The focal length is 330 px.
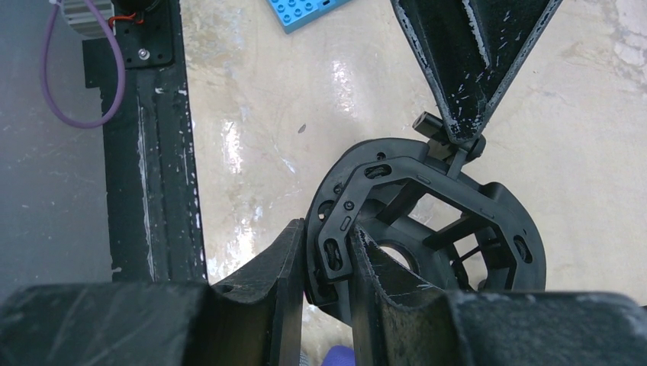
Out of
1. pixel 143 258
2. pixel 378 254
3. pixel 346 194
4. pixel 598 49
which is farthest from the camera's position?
pixel 598 49

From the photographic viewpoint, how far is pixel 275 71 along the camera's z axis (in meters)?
0.434

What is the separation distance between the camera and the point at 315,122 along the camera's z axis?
16.83 inches

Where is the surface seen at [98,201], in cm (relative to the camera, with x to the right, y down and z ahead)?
(-28.7, 1.8, 40.8)

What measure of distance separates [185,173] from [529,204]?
1.431 feet

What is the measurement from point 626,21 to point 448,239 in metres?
0.501

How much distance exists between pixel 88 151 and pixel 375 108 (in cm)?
36.9

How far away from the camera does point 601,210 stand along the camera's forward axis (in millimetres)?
416

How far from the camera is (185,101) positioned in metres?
0.427

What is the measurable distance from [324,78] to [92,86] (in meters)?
0.300

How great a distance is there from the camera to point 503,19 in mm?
125

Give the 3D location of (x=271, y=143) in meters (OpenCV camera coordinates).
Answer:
(-0.074, -0.056, 0.424)

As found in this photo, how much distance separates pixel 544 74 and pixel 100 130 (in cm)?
58.2

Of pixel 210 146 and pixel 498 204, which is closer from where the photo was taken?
pixel 498 204

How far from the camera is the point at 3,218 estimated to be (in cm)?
40.5

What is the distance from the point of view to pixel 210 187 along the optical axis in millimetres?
418

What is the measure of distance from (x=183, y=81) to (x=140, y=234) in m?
0.202

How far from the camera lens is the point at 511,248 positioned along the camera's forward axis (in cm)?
13.9

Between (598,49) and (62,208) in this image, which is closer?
(62,208)

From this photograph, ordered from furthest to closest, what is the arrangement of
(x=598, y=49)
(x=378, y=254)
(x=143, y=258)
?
1. (x=598, y=49)
2. (x=143, y=258)
3. (x=378, y=254)

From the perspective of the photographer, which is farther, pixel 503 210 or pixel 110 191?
pixel 110 191

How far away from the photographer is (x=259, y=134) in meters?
0.426

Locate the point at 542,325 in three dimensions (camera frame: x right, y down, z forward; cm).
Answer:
(2.4, 1.5, 3.6)
